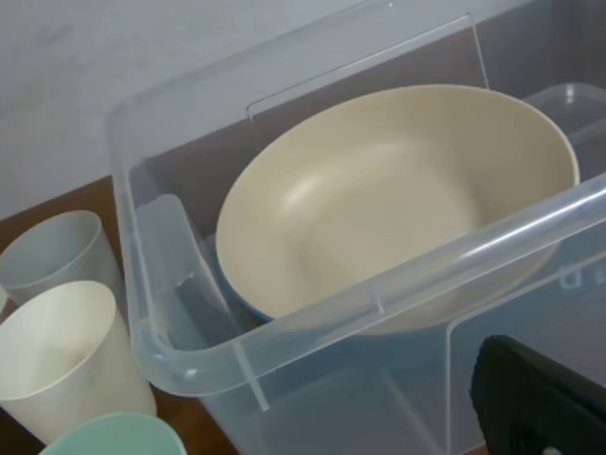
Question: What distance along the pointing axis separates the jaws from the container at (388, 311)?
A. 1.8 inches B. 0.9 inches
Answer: A.

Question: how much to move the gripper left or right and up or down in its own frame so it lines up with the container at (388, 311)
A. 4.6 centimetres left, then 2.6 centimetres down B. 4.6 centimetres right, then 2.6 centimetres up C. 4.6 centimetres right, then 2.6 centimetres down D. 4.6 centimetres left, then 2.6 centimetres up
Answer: C.

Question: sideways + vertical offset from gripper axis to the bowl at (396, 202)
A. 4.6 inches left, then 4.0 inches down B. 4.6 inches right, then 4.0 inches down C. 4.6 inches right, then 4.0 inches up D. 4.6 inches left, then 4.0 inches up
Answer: B.

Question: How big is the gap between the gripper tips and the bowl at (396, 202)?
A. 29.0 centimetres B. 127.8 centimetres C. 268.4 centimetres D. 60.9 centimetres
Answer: A.

